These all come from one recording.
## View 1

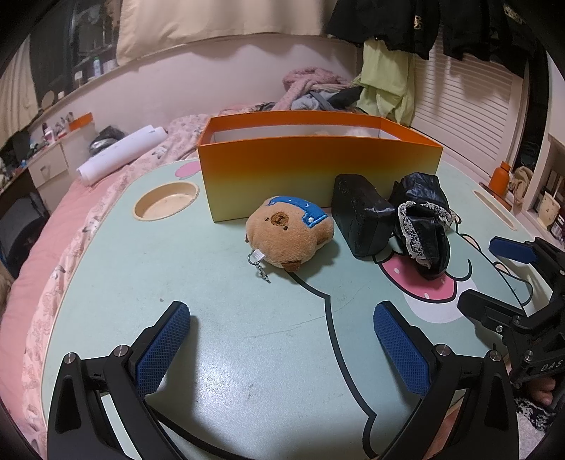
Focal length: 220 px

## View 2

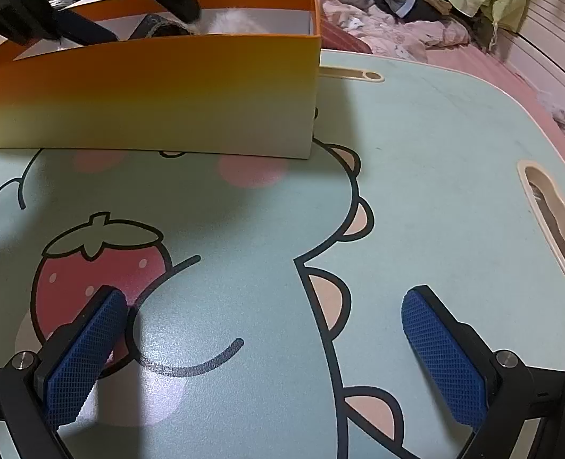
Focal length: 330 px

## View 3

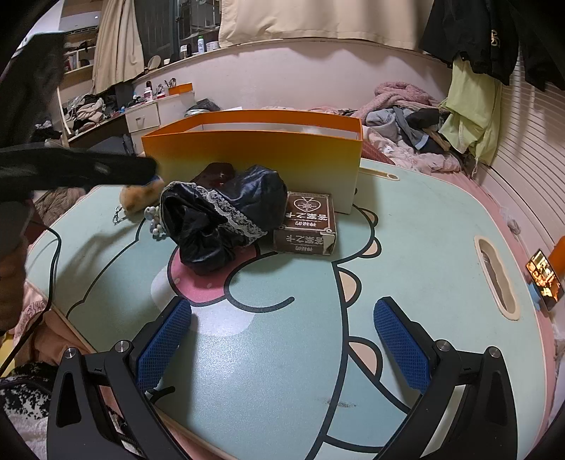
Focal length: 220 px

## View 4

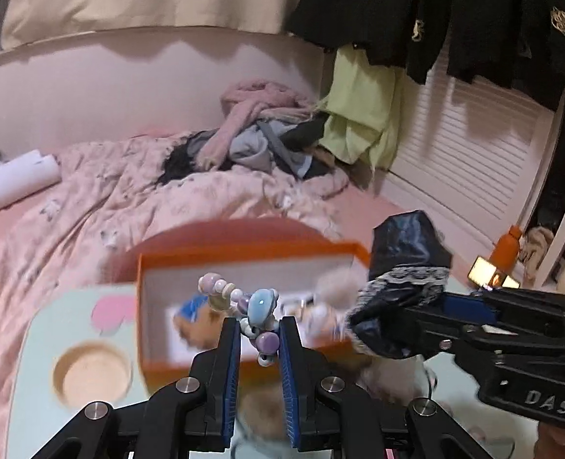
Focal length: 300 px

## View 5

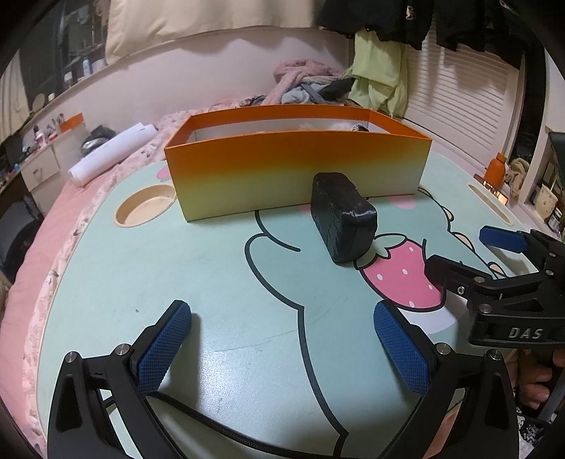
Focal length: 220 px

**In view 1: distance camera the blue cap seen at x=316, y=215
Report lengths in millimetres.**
134

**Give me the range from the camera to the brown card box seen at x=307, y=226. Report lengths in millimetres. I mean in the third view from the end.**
140

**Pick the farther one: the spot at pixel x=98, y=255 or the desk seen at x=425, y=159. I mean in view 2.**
desk seen at x=425, y=159

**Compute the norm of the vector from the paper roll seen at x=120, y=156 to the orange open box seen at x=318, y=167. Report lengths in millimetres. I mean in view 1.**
1077

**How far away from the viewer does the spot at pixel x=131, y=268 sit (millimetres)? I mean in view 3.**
136

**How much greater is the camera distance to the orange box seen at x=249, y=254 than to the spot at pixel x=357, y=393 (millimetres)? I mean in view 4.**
218

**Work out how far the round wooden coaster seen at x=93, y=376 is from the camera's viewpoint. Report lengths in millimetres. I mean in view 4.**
205

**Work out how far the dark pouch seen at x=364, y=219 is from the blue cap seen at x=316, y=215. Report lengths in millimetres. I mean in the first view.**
30

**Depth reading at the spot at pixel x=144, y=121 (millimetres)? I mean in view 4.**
1179

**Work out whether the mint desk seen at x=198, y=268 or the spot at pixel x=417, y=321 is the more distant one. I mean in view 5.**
mint desk seen at x=198, y=268

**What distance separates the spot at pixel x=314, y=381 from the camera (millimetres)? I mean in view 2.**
100

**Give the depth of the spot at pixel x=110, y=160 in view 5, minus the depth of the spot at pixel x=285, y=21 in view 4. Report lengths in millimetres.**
-385

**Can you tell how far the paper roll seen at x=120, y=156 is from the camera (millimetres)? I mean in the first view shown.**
779

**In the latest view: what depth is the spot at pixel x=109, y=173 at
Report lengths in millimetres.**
713

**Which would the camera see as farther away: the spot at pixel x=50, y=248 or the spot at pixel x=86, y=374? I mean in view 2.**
spot at pixel x=50, y=248

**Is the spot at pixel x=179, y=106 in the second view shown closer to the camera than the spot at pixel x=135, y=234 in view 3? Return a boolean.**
true

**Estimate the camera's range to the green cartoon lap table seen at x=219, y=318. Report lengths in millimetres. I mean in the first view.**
112

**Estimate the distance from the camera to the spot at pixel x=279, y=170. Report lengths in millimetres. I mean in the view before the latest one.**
1034

